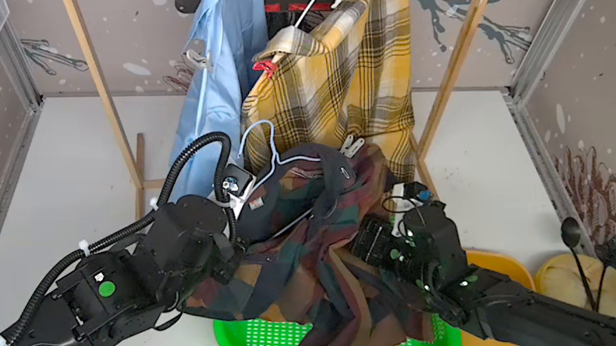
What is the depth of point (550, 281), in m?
0.873
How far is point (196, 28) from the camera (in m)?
0.677
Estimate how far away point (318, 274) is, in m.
0.796
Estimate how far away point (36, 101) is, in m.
1.261
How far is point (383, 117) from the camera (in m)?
1.056
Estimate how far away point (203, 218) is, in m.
0.519
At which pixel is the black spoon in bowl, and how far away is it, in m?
(571, 227), 0.903 m
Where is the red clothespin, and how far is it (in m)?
(270, 67), 0.695 m
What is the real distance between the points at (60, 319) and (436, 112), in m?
0.754
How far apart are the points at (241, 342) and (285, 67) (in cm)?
47.1
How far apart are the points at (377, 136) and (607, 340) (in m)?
0.604
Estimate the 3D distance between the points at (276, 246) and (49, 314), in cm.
32.3
